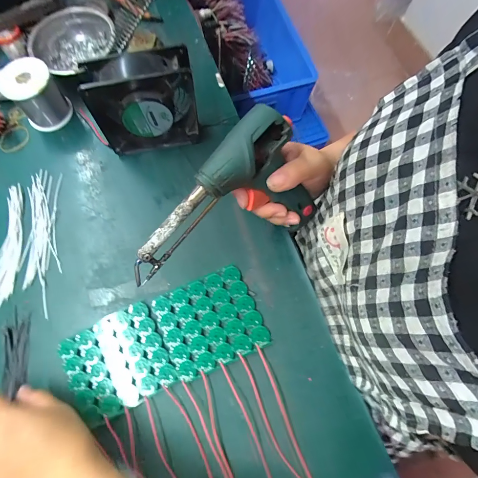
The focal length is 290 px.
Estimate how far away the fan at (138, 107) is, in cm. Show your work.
Opposite edges: (78, 94), (192, 76)
Real size ≈ 14.0 cm
Apparent size = √((192 − 78)² + (94 − 76)²) = 115 px
Distance from the camera = focal length × real size ÷ apparent size = 290 × 14.0 ÷ 115 = 35.3 cm
